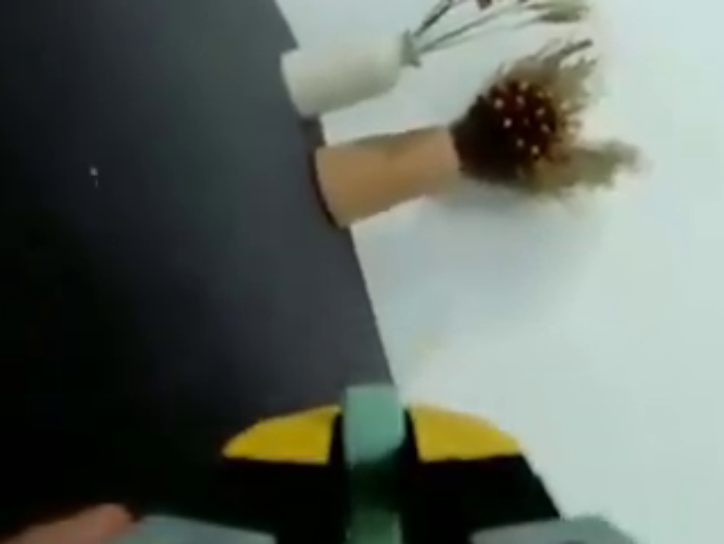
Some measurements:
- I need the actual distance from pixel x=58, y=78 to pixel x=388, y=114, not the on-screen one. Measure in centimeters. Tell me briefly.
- Straight-line distance, pixel x=58, y=78 to pixel x=388, y=114: 53.3 centimeters.
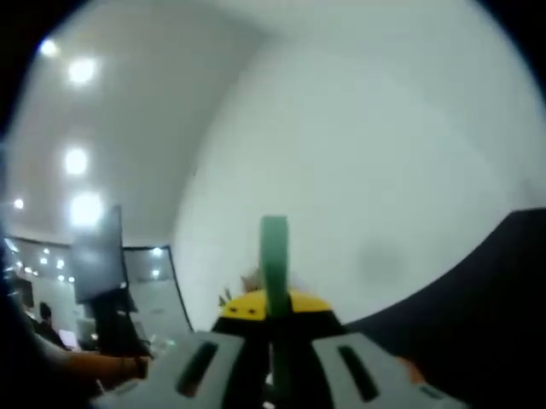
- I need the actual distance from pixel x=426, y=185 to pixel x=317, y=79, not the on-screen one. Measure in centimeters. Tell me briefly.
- Straight-line distance, pixel x=426, y=185 to pixel x=317, y=79: 58.1 centimeters.
